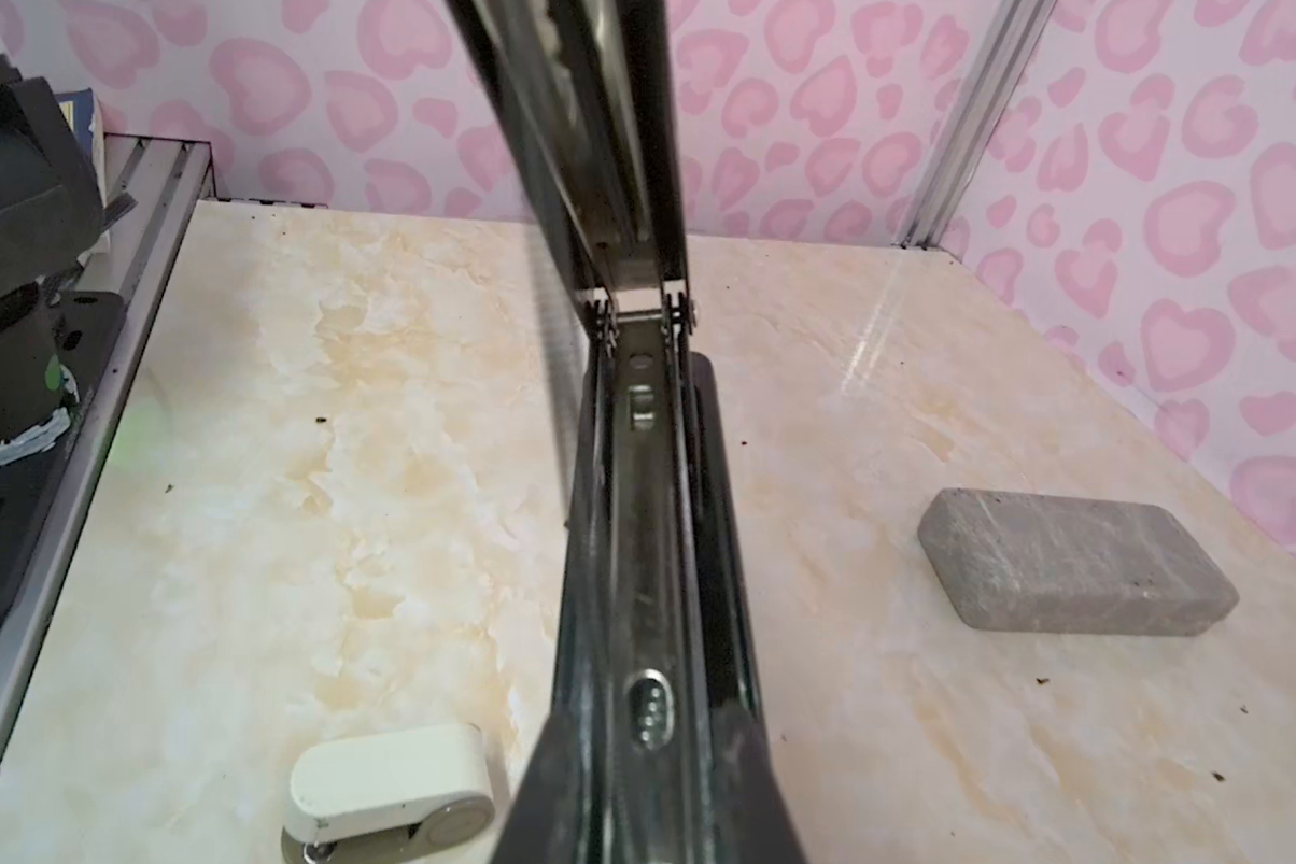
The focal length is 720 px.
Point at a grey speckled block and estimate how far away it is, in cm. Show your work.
Position in the image: (1045, 563)
Edges: (928, 556), (1224, 576)
Span in pixels = sqrt((1224 - 928)^2 + (576 - 556)^2) = 297 px
Actual span ≈ 16.4 cm
Distance from the camera = focal length * actual span / span in pixels = 720 * 16.4 / 297 = 39.8 cm
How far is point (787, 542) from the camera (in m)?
0.393
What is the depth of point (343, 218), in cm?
55.0
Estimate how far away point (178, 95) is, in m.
0.564
